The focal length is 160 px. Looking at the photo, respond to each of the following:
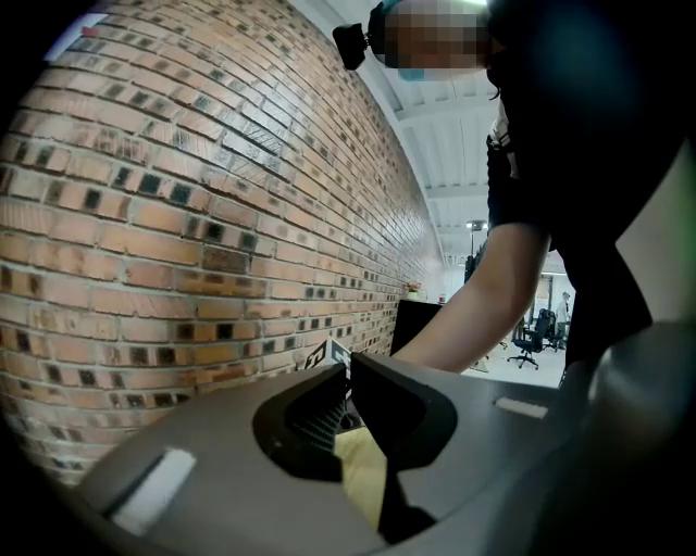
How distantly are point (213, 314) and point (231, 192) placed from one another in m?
0.308

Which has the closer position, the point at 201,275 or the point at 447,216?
the point at 201,275

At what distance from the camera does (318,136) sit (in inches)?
21.01

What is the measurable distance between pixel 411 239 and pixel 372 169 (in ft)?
3.393

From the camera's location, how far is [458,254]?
4003 millimetres

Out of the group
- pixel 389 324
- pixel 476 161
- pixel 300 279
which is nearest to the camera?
pixel 300 279

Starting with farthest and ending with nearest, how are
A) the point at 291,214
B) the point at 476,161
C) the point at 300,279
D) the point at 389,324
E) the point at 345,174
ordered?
the point at 476,161, the point at 389,324, the point at 345,174, the point at 300,279, the point at 291,214

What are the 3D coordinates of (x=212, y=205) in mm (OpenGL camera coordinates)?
(-323, 165, -308)

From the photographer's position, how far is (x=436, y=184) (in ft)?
8.081

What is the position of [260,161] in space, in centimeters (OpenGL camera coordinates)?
(-25.2, 32.8, -38.2)

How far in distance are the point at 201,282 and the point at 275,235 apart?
242mm

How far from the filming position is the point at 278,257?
479 millimetres

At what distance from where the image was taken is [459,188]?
2.359 meters

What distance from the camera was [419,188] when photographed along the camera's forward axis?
199.8 centimetres

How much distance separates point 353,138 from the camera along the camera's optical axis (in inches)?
28.50

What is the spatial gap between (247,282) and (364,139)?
99.7 centimetres

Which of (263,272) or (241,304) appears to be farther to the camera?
(263,272)

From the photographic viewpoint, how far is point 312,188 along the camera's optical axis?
555mm

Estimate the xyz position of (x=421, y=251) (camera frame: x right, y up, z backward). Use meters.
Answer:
(1.045, 0.340, -2.224)

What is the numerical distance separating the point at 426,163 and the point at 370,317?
242.6cm

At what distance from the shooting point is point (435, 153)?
1814 millimetres

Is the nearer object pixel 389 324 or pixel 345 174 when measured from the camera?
pixel 345 174

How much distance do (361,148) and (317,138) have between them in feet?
1.223
